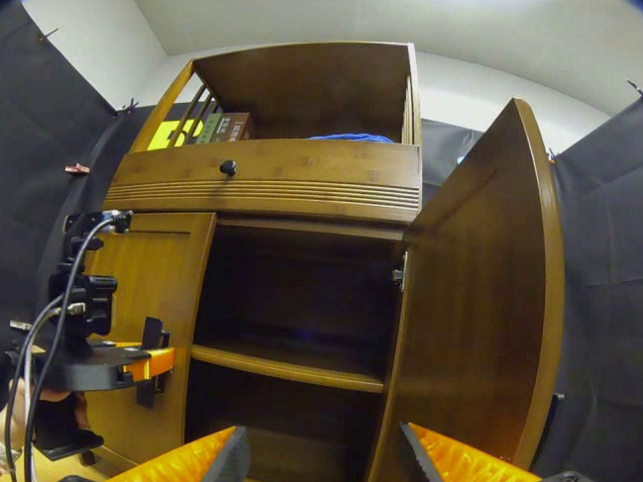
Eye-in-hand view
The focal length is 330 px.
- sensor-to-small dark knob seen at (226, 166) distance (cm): 46.1
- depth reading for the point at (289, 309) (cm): 72.5
